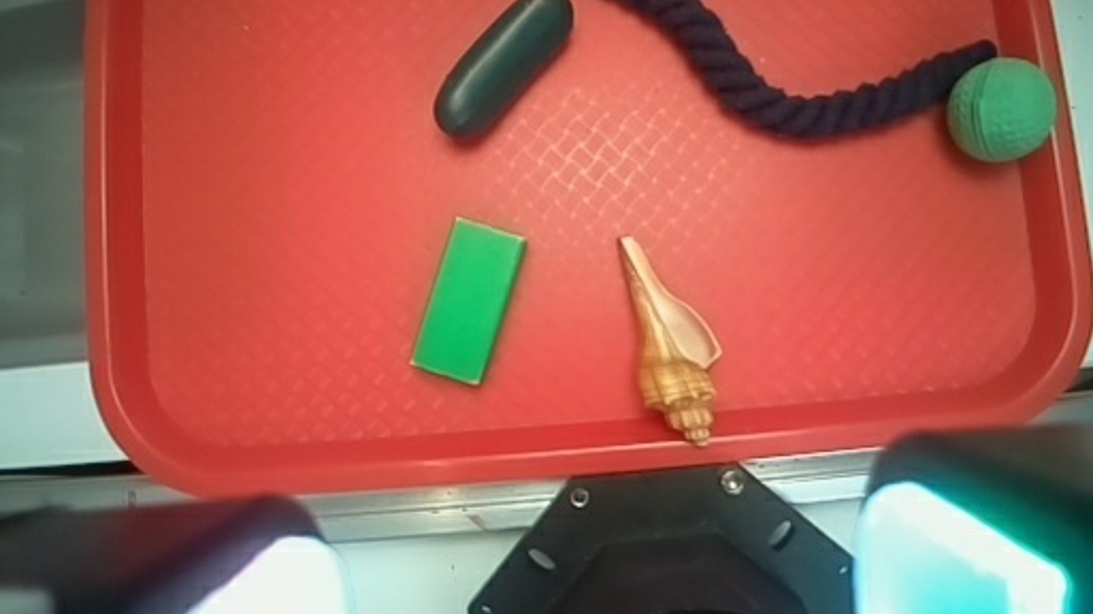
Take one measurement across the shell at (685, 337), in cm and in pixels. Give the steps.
Physical size ≈ 2.8 cm
Endpoints: (639, 344), (713, 334)
Size in the image = sqrt((713 - 639)^2 + (344 - 334)^2) = 75 px
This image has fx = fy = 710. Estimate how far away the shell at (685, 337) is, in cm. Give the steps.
Distance from the camera = focal length * physical size / size in the image = 710 * 2.8 / 75 = 26.5 cm
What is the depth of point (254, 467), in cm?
26.2
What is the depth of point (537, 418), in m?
0.271
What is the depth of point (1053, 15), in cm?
27.3
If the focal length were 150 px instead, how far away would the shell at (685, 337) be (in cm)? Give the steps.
Distance from the camera = focal length * physical size / size in the image = 150 * 2.8 / 75 = 5.6 cm
